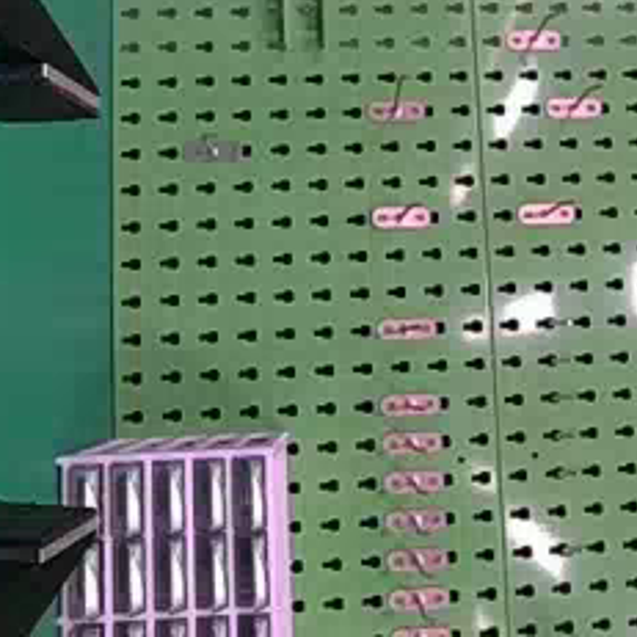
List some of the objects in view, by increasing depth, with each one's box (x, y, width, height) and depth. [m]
- purple plastic rack: [58, 436, 234, 201]; 0.615 m
- pink pegboard hook: [389, 587, 63, 28]; 0.769 m
- pink pegboard hook: [386, 549, 63, 27]; 0.776 m
- pink pegboard hook: [386, 507, 63, 28]; 0.779 m
- pink pegboard hook: [383, 472, 64, 22]; 0.782 m
- pink pegboard hook: [383, 433, 61, 22]; 0.786 m
- pink pegboard hook: [381, 394, 63, 22]; 0.791 m
- pink pegboard hook: [378, 317, 63, 22]; 0.801 m
- pink pegboard hook: [372, 204, 64, 28]; 0.809 m
- pink pegboard hook: [518, 201, 61, 25]; 0.821 m
- pink pegboard hook: [367, 99, 60, 25]; 0.825 m
- pink pegboard hook: [546, 97, 58, 24]; 0.835 m
- pink pegboard hook: [507, 30, 56, 22]; 0.842 m

